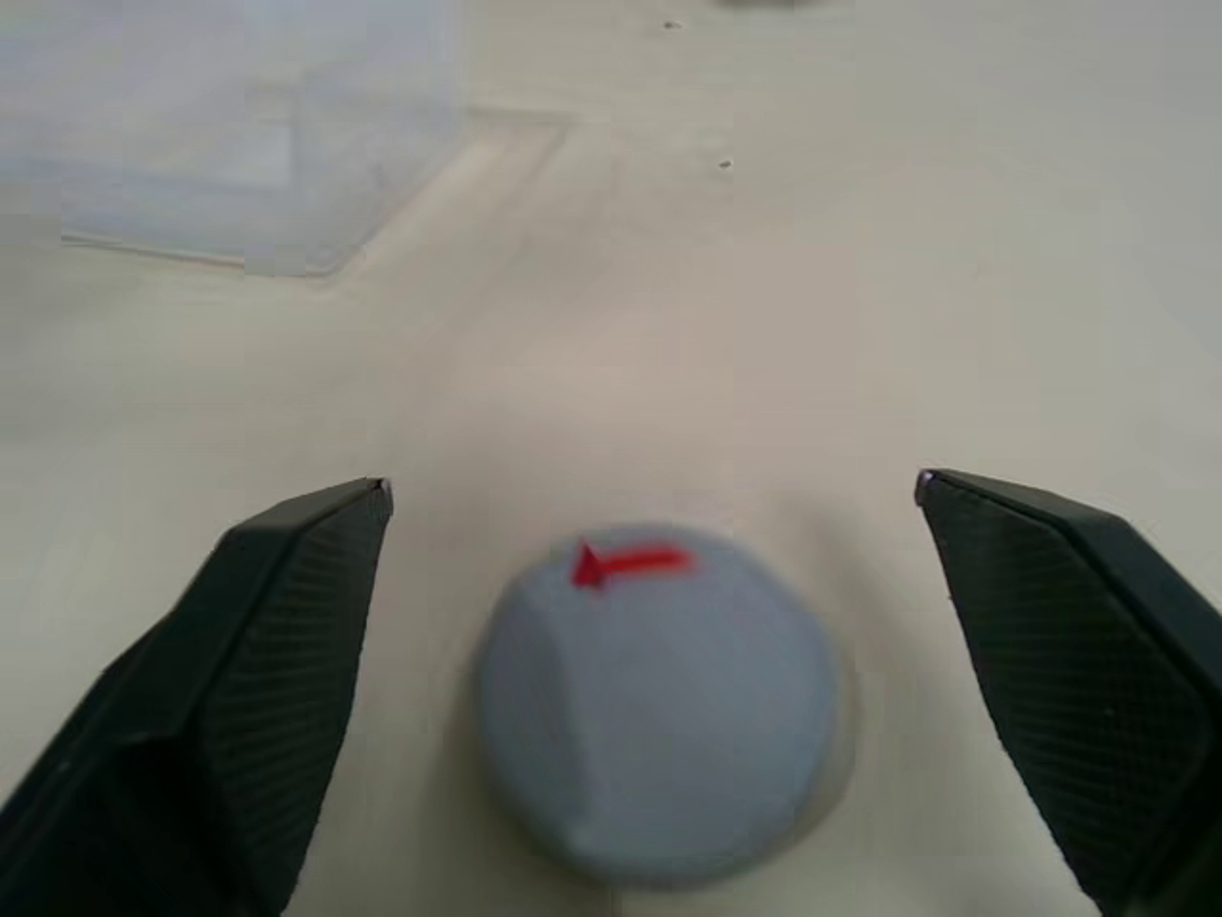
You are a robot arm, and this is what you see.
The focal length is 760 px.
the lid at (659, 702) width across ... 2.0 inches.
